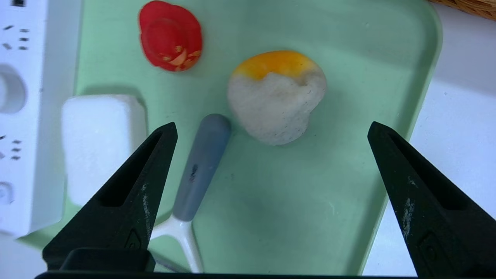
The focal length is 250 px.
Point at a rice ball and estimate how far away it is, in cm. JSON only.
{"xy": [276, 101], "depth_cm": 14.8}
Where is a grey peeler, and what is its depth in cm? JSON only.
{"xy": [201, 167], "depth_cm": 18.6}
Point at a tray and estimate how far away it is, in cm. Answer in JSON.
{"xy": [372, 217], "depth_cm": 18.5}
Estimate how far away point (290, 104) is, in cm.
14.7
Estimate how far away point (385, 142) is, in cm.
10.9
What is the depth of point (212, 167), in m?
0.19
